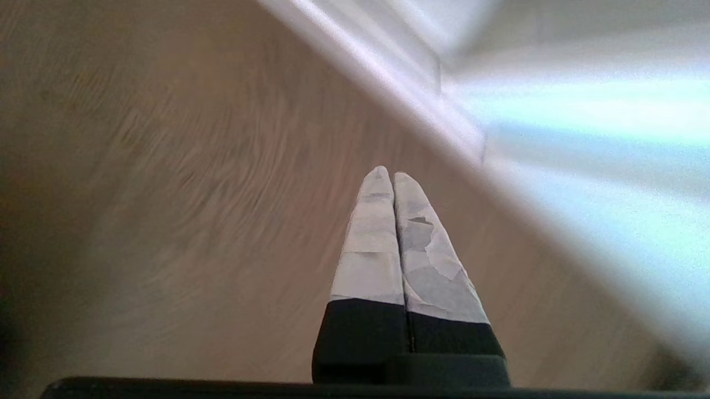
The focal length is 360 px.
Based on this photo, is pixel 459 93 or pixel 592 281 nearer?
pixel 459 93

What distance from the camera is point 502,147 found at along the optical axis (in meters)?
0.665

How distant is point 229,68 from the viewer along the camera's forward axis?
52.7 cm

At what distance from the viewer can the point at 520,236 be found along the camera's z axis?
2.849ft

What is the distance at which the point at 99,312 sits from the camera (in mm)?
538

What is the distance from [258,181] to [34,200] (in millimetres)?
295

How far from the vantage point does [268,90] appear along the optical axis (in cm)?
55.6

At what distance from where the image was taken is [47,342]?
52.1 centimetres

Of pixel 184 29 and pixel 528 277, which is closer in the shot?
pixel 184 29

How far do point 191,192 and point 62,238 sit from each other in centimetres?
17.8

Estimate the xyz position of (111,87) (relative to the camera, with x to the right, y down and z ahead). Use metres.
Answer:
(-0.330, -0.153, 0.477)

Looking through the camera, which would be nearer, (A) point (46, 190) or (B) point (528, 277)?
(A) point (46, 190)

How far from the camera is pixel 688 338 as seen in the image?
3.485 ft

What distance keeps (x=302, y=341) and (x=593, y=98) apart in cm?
61.5

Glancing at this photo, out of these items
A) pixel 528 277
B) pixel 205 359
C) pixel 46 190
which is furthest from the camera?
pixel 528 277

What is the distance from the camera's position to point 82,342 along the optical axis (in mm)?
539

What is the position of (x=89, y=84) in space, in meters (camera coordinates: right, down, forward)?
(-0.352, -0.154, 0.467)

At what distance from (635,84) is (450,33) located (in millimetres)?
292

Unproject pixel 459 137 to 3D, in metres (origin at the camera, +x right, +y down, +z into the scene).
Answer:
(0.204, -0.128, 0.720)

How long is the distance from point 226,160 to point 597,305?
3.484 feet

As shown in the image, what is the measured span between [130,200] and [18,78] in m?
0.192

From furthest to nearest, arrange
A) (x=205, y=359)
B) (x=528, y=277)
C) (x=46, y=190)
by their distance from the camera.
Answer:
(x=528, y=277) > (x=205, y=359) > (x=46, y=190)

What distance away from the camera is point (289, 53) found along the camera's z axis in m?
0.555
